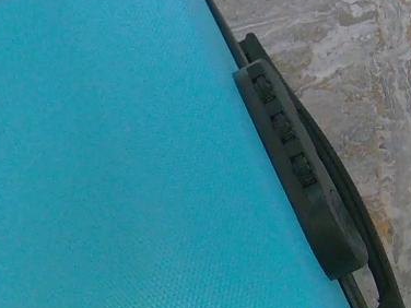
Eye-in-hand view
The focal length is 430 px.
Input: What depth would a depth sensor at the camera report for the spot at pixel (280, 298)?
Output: 101 mm.
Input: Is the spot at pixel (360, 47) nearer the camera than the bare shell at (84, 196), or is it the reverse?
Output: The bare shell at (84, 196).
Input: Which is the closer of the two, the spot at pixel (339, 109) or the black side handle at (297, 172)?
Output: The black side handle at (297, 172).
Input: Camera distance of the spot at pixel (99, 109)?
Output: 130 mm.
